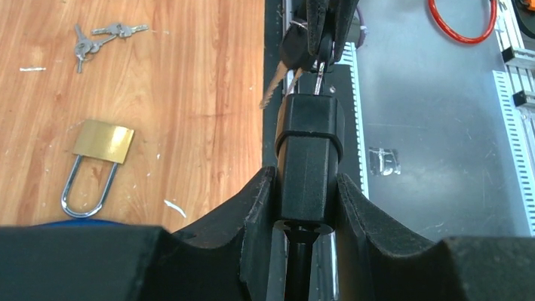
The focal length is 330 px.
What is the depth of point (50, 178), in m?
0.38
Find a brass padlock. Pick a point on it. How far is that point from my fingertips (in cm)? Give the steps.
Where the fingertips would meet: pixel (305, 177), depth ≈ 14.9 cm
Brass padlock: pixel (104, 140), depth ≈ 39.3 cm
Ahead = object depth − fingertip depth = 39.3 − 14.9 = 24.4 cm
Right of the fingertips ≈ -24.5 cm
Down from the fingertips ≈ -1.4 cm
Straight-line distance = √(ahead² + right² + down²) = √(24.4² + (-24.5)² + (-1.4)²) = 34.6 cm
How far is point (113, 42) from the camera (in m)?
0.45
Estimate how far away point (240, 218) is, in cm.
8.9
